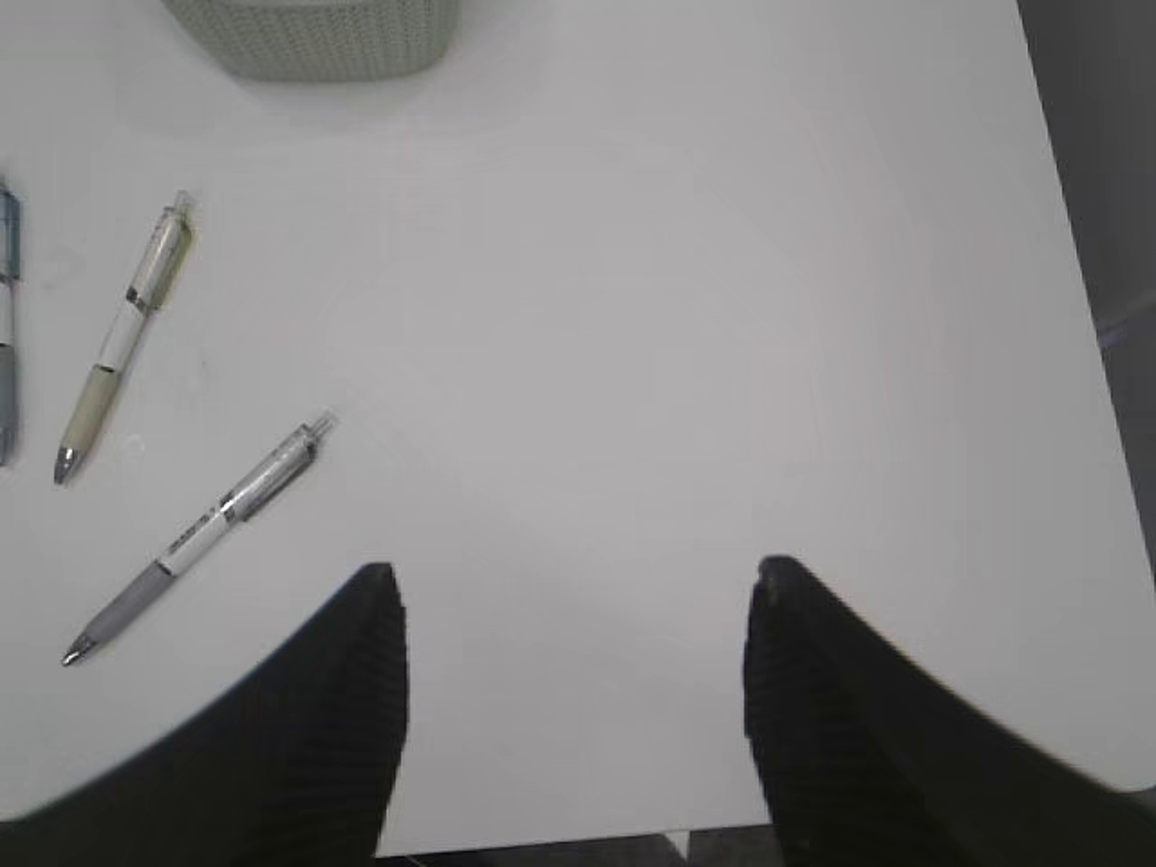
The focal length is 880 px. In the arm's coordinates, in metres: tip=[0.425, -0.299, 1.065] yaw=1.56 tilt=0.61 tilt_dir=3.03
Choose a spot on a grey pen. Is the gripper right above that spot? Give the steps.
Grey pen: at (291, 459)
Going straight down, the gripper lands at: (516, 565)
Offset right in the image ≈ -0.102 m
Offset up in the image ≈ 0.048 m
Image right, in the arm's axes = (cos(yaw), sin(yaw)) = (cos(1.56), sin(1.56)) = (0.011, 1.000)
Image up, in the arm's axes = (-sin(yaw), cos(yaw)) = (-1.000, 0.011)
Move = offset right × image right + offset up × image up = -0.102 × (0.011, 1.000) + 0.048 × (-1.000, 0.011) = (-0.049, -0.101) m
Goal = tip + move = (0.425, -0.299) + (-0.049, -0.101) = (0.376, -0.400) m
Distance to move = √((-0.049)² + (-0.101)²) = 0.112 m
Lined up (within 0.02 m)? 0.112 ≥ 0.02, so no
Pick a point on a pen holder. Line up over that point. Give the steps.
Pen holder: at (275, 40)
Going straight down, the gripper lands at: (516, 565)
Offset right in the image ≈ -0.114 m
Offset up in the image ≈ 0.242 m
Image right, in the arm's axes = (cos(yaw), sin(yaw)) = (cos(1.56), sin(1.56)) = (0.011, 1.000)
Image up, in the arm's axes = (-sin(yaw), cos(yaw)) = (-1.000, 0.011)
Move = offset right × image right + offset up × image up = -0.114 × (0.011, 1.000) + 0.242 × (-1.000, 0.011) = (-0.243, -0.111) m
Goal = tip + move = (0.425, -0.299) + (-0.243, -0.111) = (0.182, -0.410) m
Distance to move = √((-0.243)² + (-0.111)²) = 0.267 m
Lined up before moving (within 0.02 m)? 0.267 ≥ 0.02, so no
